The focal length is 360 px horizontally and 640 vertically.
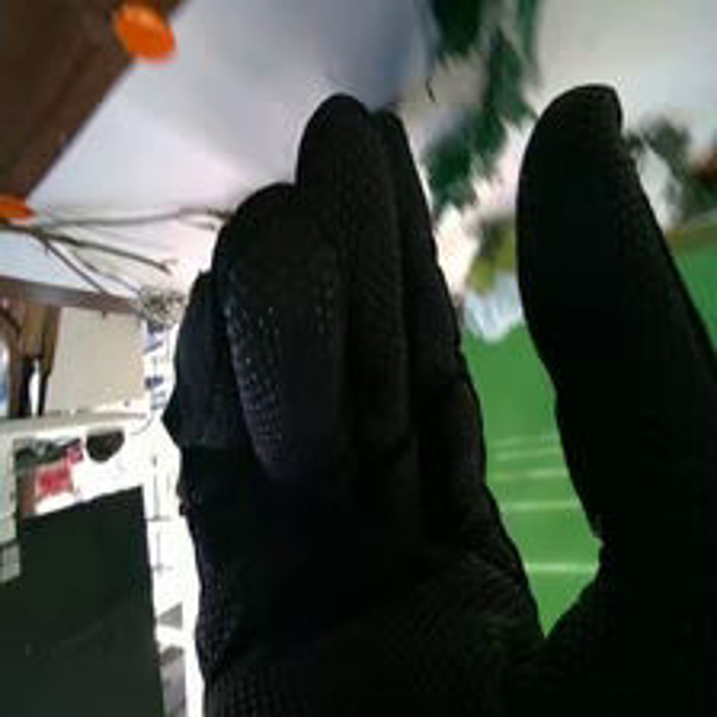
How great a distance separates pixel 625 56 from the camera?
0.13 metres

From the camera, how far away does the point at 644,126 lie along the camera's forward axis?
0.16 m

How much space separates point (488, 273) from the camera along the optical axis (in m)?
0.20

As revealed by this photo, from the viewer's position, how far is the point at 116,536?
0.80 m

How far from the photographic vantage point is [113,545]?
31.18 inches

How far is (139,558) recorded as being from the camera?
0.84 m

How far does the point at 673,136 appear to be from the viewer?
17.2 cm
